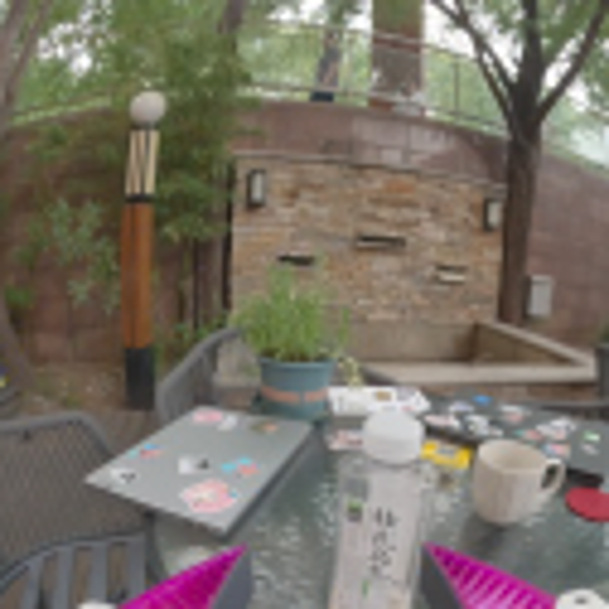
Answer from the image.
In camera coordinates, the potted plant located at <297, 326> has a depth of 0.7 meters.
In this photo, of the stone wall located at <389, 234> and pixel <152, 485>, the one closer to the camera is pixel <152, 485>.
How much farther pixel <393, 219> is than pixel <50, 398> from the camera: 1.1 meters.
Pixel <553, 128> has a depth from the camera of 3.9 meters.
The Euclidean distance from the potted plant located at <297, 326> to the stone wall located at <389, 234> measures 3.2 meters.
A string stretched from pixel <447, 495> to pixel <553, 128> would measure 4.9 meters.
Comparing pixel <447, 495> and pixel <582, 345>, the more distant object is pixel <582, 345>.
